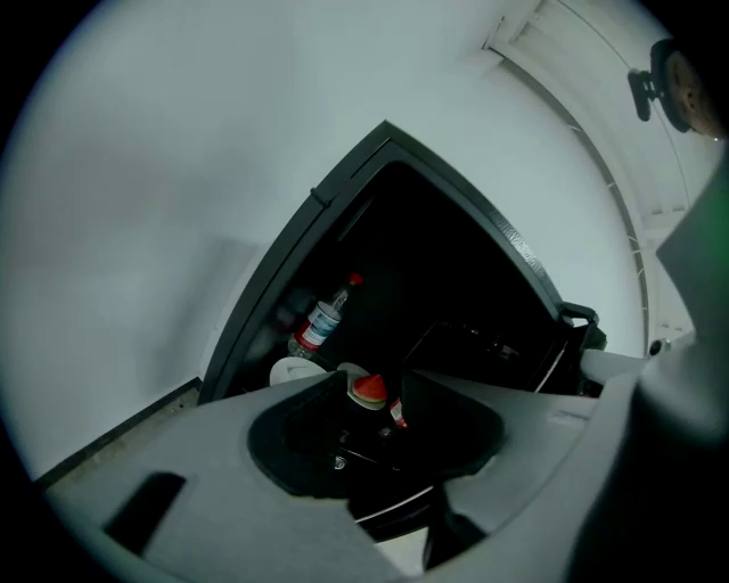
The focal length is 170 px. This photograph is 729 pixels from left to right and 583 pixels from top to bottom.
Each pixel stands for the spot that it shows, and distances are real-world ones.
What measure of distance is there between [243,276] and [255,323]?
48.8 centimetres

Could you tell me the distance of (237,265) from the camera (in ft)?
1.518

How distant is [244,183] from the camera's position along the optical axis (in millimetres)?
302

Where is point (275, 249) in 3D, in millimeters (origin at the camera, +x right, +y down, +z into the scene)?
(-79, -35, 137)

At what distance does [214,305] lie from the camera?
0.459 meters

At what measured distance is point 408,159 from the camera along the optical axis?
5.31 inches

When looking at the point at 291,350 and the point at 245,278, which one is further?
the point at 245,278

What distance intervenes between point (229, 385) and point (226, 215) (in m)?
0.371

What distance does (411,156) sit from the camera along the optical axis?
134 mm

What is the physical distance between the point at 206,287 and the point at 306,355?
1.202ft

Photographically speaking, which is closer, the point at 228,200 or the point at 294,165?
the point at 228,200

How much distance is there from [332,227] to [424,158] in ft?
0.360

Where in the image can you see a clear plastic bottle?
(324, 319)

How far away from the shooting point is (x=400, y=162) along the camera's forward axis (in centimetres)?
13.6

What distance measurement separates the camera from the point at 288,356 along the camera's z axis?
0.328 m

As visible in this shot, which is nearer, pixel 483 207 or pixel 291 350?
pixel 483 207

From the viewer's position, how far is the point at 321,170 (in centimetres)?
47.8

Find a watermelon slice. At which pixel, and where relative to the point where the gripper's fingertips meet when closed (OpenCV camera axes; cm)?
[368, 389], offset (-0.3, 16.3, 23.1)

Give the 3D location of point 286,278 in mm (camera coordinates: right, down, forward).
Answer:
(-69, -10, 141)
